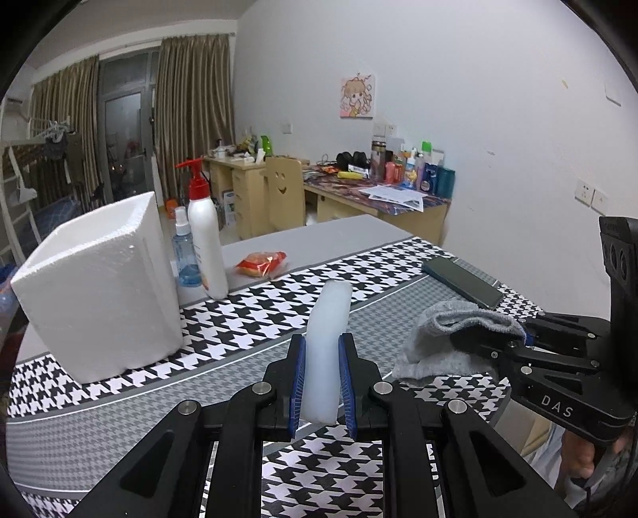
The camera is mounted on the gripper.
point <248, 95> distance from lens: 238.8 cm
straight-line distance point <263, 84> to point <150, 344>: 291.9 cm
camera depth of point <263, 84>: 205.0 cm
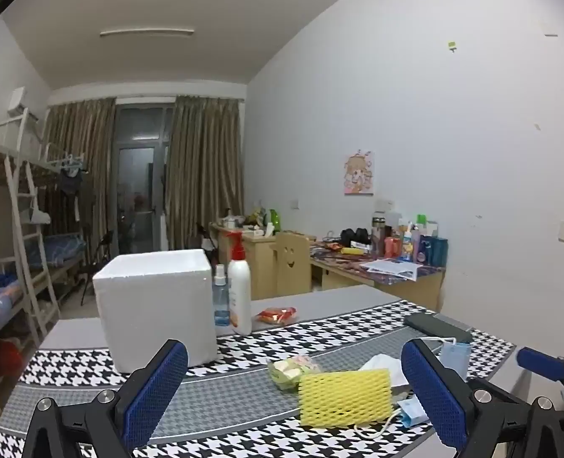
point <433, 274> distance from lens: 101.8 cm
straight-line distance point <330, 181> to point <227, 135>: 247.1 cm
camera depth of point <137, 425>: 5.4 cm
